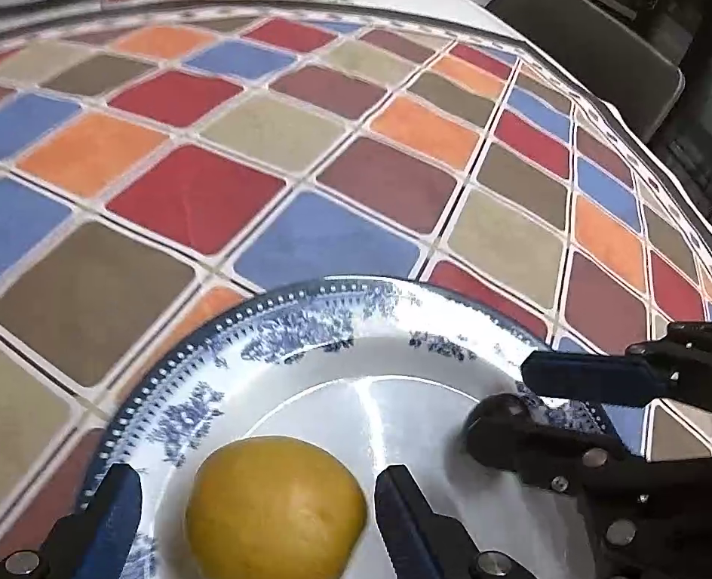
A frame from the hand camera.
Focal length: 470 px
Query: Is it the spot at pixel (x=10, y=375) or the spot at pixel (x=262, y=540) that's closer to the camera?
Options: the spot at pixel (x=262, y=540) | the spot at pixel (x=10, y=375)
Result: the spot at pixel (x=262, y=540)
Query: Between the spot at pixel (x=308, y=339) and the spot at pixel (x=483, y=312), what's the distance?
Options: 78 millimeters | 19 millimeters | 39 millimeters | 157 millimeters
Result: 78 millimeters
Query: From the camera, how far is the spot at pixel (x=308, y=339)?
Options: 300 millimeters | 169 millimeters
Result: 169 millimeters
Query: Guess how far the spot at pixel (x=520, y=113) is from the lens.
Options: 228 millimeters | 385 millimeters | 649 millimeters | 135 millimeters
Result: 385 millimeters
Query: From the spot at pixel (x=256, y=473), how far is the spot at pixel (x=635, y=535)?
Options: 200 millimeters | 42 millimeters | 92 millimeters
Result: 92 millimeters
Query: The spot at pixel (x=483, y=312) and the spot at pixel (x=635, y=535): which one is nearer to the camera?
Options: the spot at pixel (x=483, y=312) | the spot at pixel (x=635, y=535)
Result: the spot at pixel (x=635, y=535)
Query: What's the range from the camera to the spot at pixel (x=256, y=473)?
Options: 54 millimeters | 100 millimeters
Result: 100 millimeters
Query: Measure the spot at pixel (x=520, y=113) to the spot at pixel (x=10, y=375), straight line.
Options: 422 millimeters | 88 millimeters | 193 millimeters
Result: 422 millimeters
